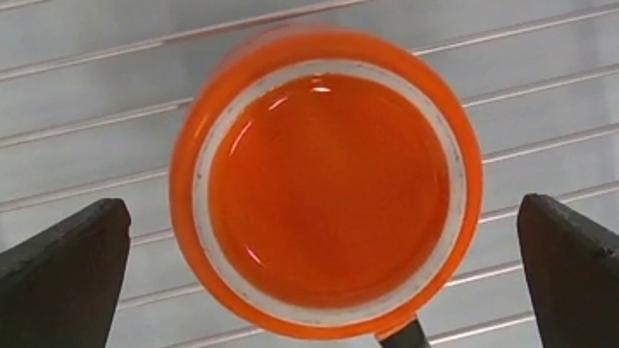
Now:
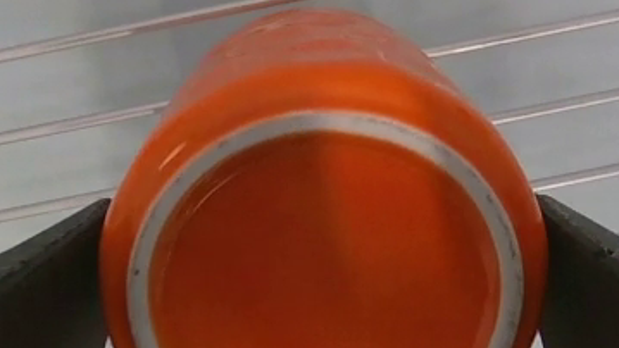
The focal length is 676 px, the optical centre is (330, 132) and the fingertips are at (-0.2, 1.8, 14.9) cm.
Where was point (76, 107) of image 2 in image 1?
[102, 107]
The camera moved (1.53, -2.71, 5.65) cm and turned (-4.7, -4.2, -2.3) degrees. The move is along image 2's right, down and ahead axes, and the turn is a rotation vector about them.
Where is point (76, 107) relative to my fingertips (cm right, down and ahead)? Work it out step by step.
In image 1: (102, 107)
Lens distortion: small
With the camera's turn undone = (102, 107) rotated by (4.7, 4.2, 2.3) degrees = (157, 44)
Shift in x = 157 − 76 = 81 px
Pixels from centre = 157 − 330 = -173 px
Depth = (focal length × move right − pixels from centre × move ahead) / shift = (676 × 1.53 − (-173) × 5.65) / 81 = (1034.28 − (-977.45)) / 81 = 2011.73 / 81 = 24.8 cm
Right of the camera = (x − centre x) × depth / focal length = (76 − 330) × 24.8 / 676 = -9.3 cm
Down from the camera = (y − centre y) × depth / focal length = (107 − 132) × 24.8 / 676 = -0.9 cm
From the fingertips = (right, down, depth) − fingertips = (-9.3, -0.9, 24.8) − (-0.2, 1.8, 14.9) = (-9.1, -2.7, 9.9) cm
If I closed now, would that point be between the fingertips? no
